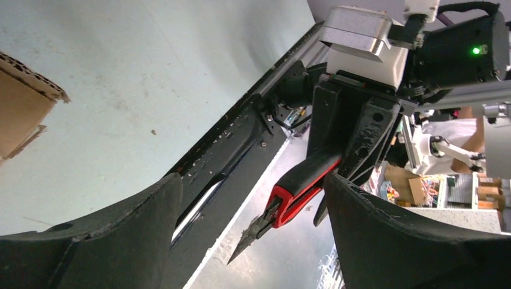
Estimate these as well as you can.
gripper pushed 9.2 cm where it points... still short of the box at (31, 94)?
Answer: No.
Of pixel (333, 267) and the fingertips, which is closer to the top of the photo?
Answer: The fingertips.
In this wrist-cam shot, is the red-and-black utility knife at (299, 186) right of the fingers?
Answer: Yes.
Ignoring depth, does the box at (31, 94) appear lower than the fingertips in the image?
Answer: No.
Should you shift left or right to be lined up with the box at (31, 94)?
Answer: Left.
